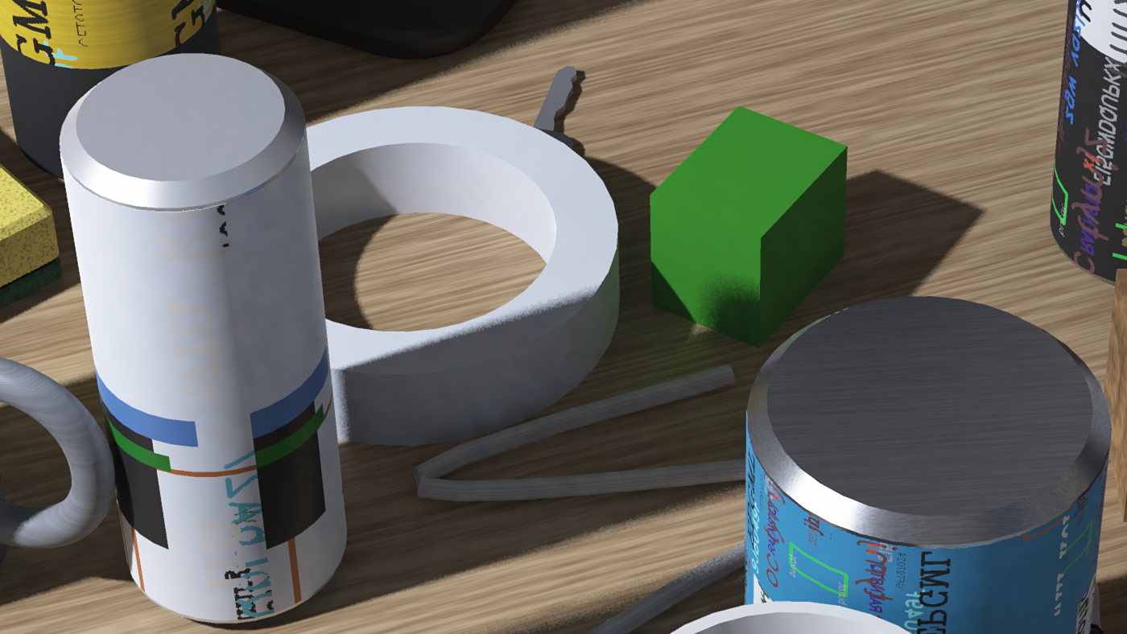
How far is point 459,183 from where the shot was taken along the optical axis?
0.894m

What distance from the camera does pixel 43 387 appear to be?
75.2 cm

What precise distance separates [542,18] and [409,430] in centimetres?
18.2

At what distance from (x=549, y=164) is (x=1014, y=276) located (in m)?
0.126

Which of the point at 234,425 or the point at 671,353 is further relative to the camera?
the point at 671,353

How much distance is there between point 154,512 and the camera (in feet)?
2.514

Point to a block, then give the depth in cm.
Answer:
(748,225), 83.7 cm

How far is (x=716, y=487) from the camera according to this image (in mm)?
820

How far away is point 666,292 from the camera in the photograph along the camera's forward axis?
0.865 metres

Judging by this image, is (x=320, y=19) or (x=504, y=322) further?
(x=320, y=19)

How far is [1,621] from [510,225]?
184mm

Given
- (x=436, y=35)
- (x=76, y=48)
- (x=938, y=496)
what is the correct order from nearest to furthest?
(x=938, y=496)
(x=76, y=48)
(x=436, y=35)

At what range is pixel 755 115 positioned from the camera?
87.1cm

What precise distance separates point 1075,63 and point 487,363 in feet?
0.544

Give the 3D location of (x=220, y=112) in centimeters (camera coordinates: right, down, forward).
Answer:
(-7.4, -4.4, 71.9)

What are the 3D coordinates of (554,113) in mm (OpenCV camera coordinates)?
(-3, -57, 930)

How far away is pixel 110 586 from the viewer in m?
0.800

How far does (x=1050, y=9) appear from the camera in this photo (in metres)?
0.965
